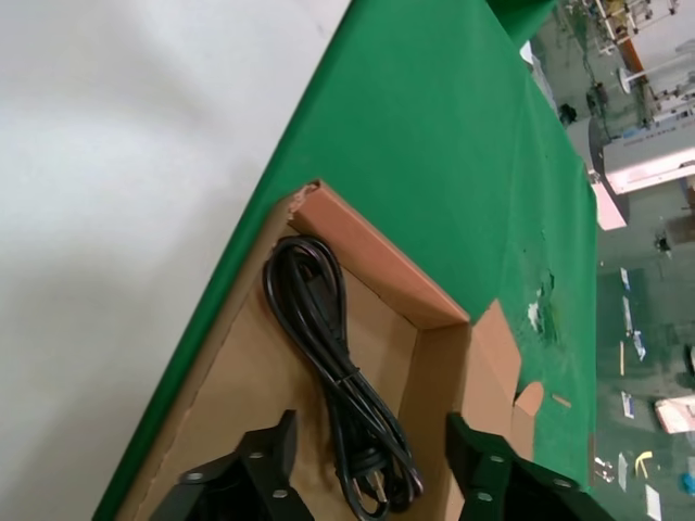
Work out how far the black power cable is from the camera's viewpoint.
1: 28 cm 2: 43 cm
1: 28 cm
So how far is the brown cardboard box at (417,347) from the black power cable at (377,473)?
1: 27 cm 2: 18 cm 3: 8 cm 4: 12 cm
4: 12 cm
